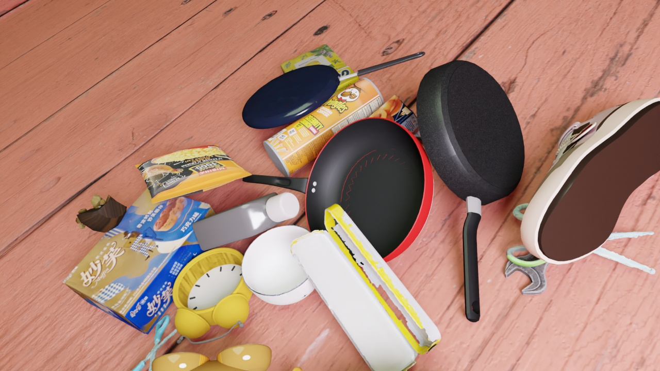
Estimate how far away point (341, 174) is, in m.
0.68
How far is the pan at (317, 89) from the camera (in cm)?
86.4
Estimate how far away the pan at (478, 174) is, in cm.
61.9
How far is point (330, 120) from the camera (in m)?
0.80
